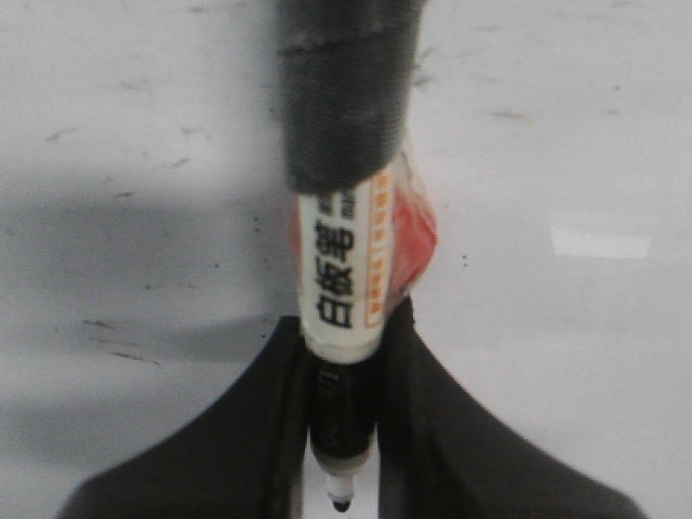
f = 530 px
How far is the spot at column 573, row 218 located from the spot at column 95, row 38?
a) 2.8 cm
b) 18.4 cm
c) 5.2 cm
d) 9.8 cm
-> d
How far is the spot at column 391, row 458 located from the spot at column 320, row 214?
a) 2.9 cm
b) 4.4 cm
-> b
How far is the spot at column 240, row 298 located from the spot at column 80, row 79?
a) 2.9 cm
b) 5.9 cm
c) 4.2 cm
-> b
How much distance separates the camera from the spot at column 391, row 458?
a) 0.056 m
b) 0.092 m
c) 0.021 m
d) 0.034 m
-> b
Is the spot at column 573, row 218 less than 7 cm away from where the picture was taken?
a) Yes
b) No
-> b
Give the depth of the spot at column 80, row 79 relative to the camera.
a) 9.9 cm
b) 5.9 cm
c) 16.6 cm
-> a
